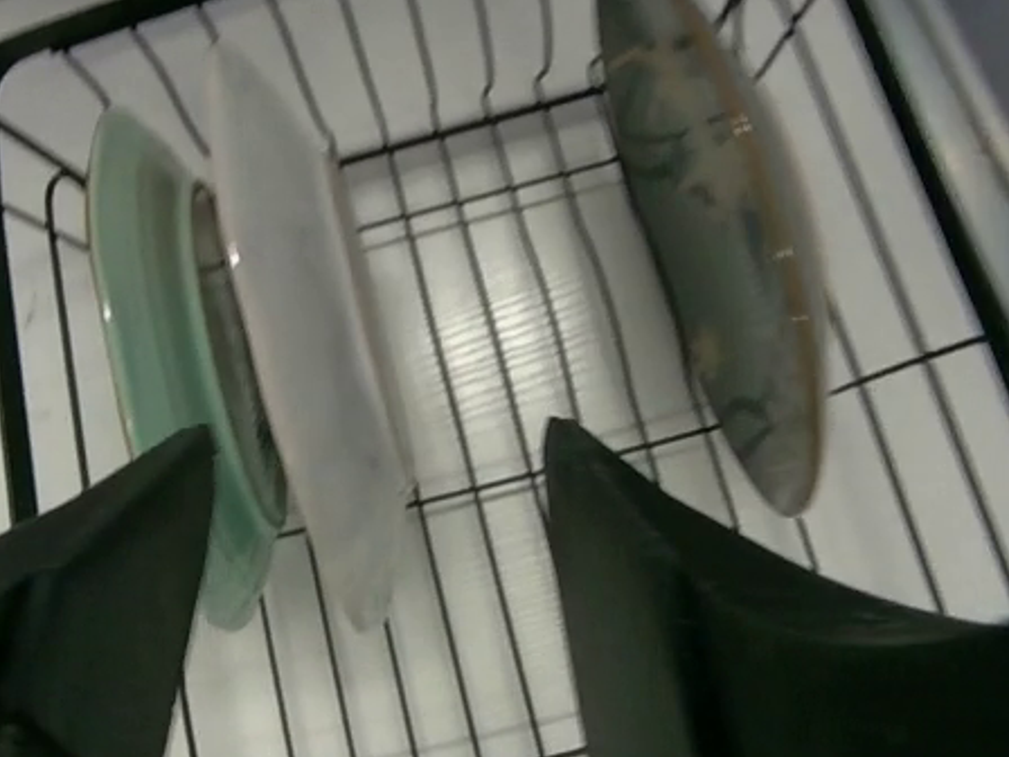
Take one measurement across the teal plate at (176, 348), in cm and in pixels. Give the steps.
Real size: about 17.3 cm
Edges: (115, 108), (247, 620)
Size in pixels = sqrt((247 - 115)^2 + (620 - 108)^2) = 529 px
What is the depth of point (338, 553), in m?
0.236
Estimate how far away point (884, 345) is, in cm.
40.6
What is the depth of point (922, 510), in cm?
38.7
